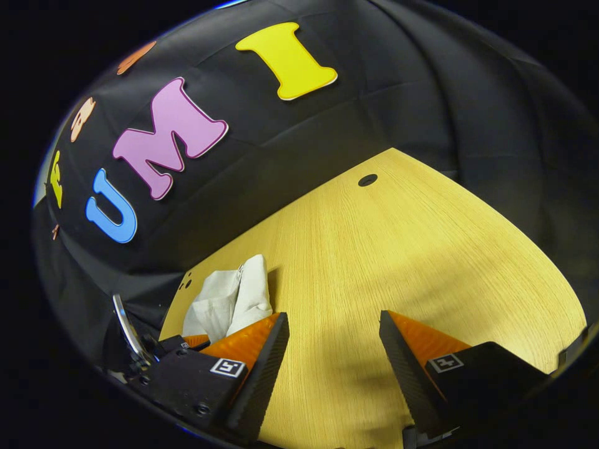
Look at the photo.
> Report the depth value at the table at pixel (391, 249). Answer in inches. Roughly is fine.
12
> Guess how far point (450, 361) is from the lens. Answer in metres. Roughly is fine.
0.05
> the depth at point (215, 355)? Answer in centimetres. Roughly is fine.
8
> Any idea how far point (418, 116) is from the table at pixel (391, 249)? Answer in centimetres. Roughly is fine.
53
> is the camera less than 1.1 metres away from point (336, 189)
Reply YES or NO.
YES.
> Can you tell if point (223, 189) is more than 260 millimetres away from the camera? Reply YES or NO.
YES.
